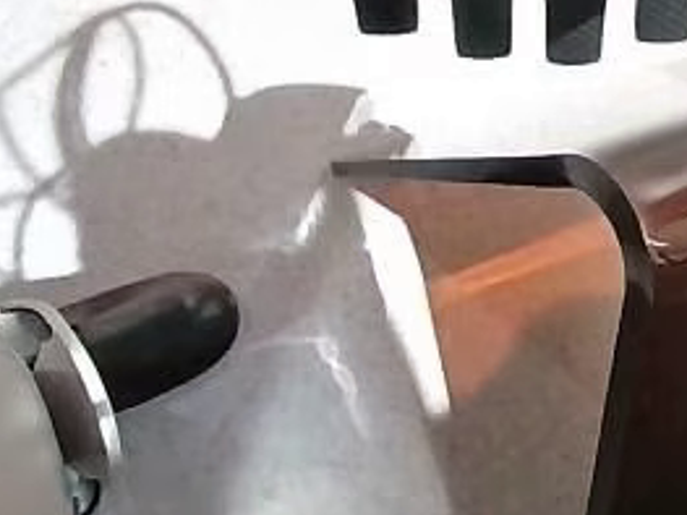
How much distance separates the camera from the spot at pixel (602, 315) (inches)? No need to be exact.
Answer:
22 in.
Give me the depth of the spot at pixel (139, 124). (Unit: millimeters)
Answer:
532 mm.
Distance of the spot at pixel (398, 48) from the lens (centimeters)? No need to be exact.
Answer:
56 cm.
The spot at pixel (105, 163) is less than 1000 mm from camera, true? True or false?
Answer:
True.
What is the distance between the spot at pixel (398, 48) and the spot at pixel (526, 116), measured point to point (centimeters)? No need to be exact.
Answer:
10 cm.
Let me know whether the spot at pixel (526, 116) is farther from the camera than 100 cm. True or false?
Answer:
False.
